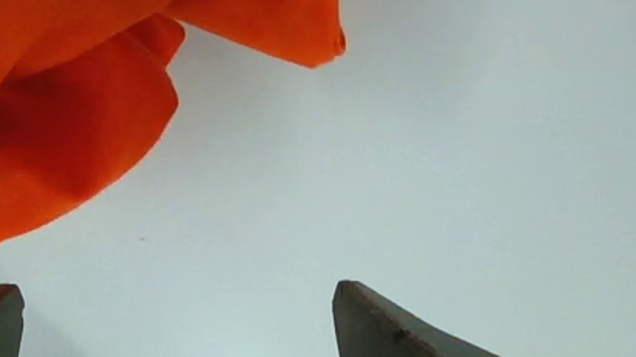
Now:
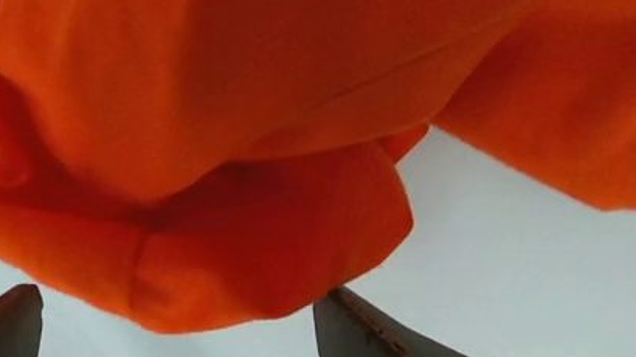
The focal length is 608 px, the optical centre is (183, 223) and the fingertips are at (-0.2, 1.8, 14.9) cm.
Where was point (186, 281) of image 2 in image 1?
[5, 185]
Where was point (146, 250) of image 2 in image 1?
out of view
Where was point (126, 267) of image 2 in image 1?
out of view
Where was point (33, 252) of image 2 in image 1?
out of view
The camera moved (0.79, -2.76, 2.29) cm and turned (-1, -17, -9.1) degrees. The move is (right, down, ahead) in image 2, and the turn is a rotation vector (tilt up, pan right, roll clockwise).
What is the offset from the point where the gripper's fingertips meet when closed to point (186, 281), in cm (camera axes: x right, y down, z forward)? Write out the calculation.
In image 1: (5, 185)
Lens distortion: small
Without the rotation = (5, 185) rotated by (1, 17, 9.1) degrees = (198, 163)
Parallax in y = 163 - 281 = -118 px
Pixels from centre = 163 - 223 = -60 px
Depth = (focal length × move down - pixels from centre × move ahead) / parallax = (608 × (-2.76) - (-60) × 2.29) / (-118) = (-1678.08 - (-137.4)) / (-118) = -1540.68 / (-118) = 13.1 cm
Right of the camera = (x - centre x) × depth / focal length = (186 - 183) × 13.1 / 608 = 0.1 cm
Down from the camera = (y - centre y) × depth / focal length = (281 - 223) × 13.1 / 608 = 1.2 cm
Offset = (right, down, depth) - fingertips = (0.1, 1.2, 13.1) - (-0.2, 1.8, 14.9) = (0.3, -0.6, -1.8) cm
Between the fingers? maybe
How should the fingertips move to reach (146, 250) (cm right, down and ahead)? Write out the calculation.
In image 1: out of view, so can't triangulate
Estimated depth ≈ 14.7 cm
Right of the camera = (x - centre x) × depth / focal length = (146 - 183) × 14.7 / 608 = -0.9 cm
Down from the camera = (y - centre y) × depth / focal length = (250 - 223) × 14.7 / 608 = 0.7 cm
Offset = (right, down, depth) - fingertips = (-0.9, 0.7, 14.7) - (-0.2, 1.8, 14.9) = (-0.7, -1.1, -0.2) cm
Between the fingers? maybe
